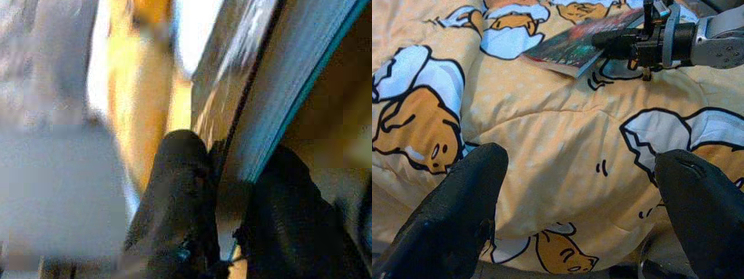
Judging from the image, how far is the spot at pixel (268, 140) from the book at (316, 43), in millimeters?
20
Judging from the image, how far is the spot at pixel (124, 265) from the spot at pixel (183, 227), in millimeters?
12
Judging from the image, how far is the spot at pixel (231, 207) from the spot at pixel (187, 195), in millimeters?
15
